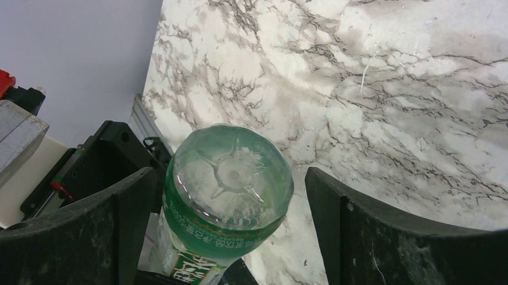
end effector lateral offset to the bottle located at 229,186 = Right: 0.1cm
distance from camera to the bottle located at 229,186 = 12.4cm
